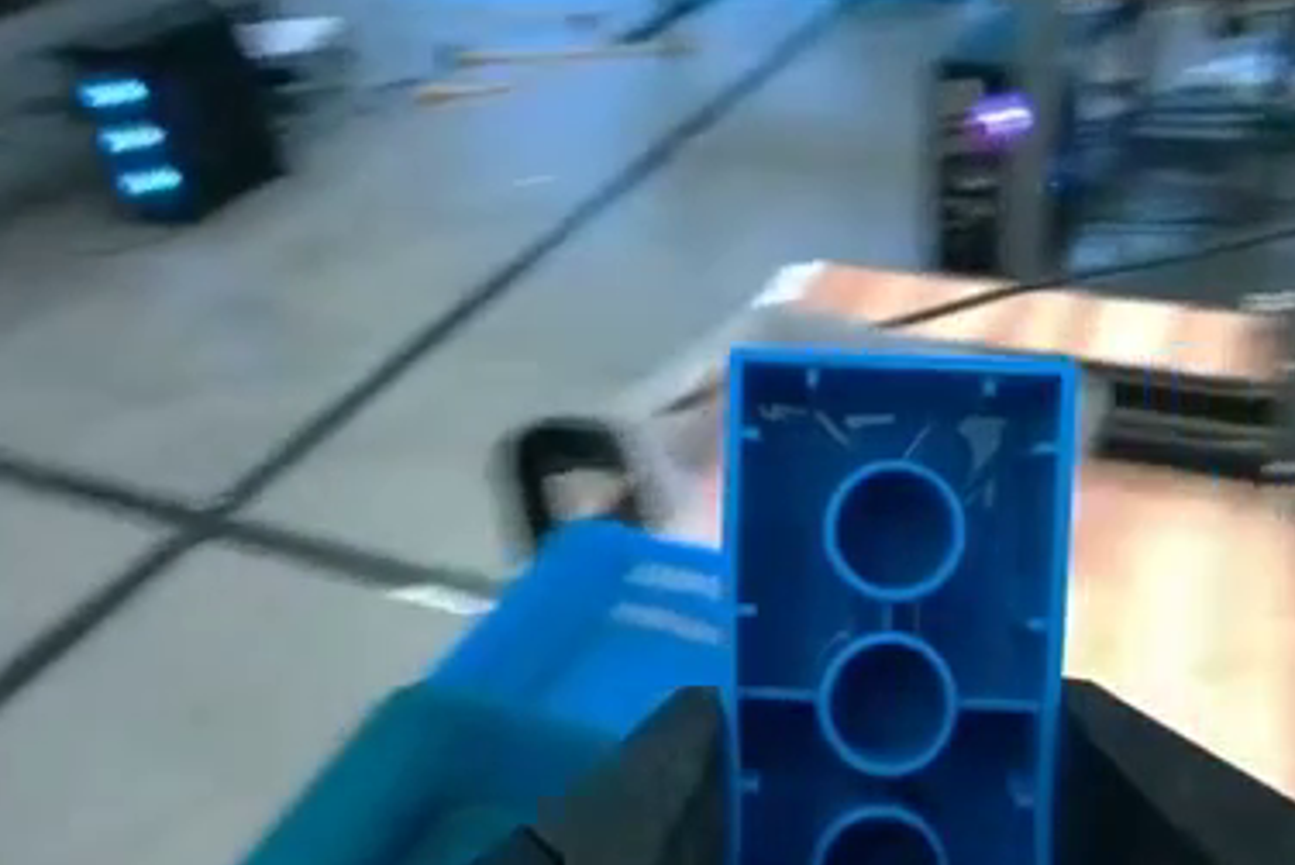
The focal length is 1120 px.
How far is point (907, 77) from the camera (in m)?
3.935
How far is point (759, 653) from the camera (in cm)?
10.6
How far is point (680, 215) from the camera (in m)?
3.122
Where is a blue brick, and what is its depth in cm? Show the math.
Position in the image: (886, 742)
Edges: (732, 699), (1056, 714)
Apparent size = sqrt((1056 - 732)^2 + (714 - 699)^2) = 324 px
True size: about 2.9 cm
Depth = focal length * true size / apparent size = 1120 * 2.9 / 324 = 10.0 cm
